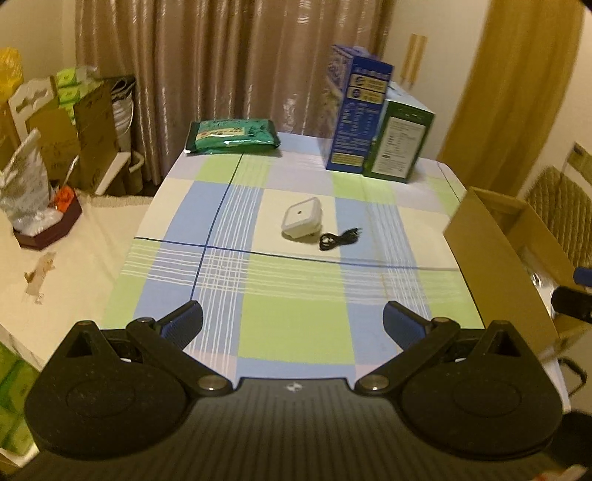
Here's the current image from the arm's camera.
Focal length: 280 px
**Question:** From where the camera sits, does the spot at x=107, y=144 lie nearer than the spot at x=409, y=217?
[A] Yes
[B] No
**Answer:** [B]

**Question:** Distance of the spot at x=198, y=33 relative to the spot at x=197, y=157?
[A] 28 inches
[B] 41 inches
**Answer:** [B]

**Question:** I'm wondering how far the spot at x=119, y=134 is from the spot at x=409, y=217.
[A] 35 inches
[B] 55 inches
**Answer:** [B]

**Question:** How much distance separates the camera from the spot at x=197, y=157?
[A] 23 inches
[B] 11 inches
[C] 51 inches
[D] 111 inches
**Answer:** [A]

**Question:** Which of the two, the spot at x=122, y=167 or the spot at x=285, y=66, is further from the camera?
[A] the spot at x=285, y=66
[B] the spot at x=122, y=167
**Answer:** [A]

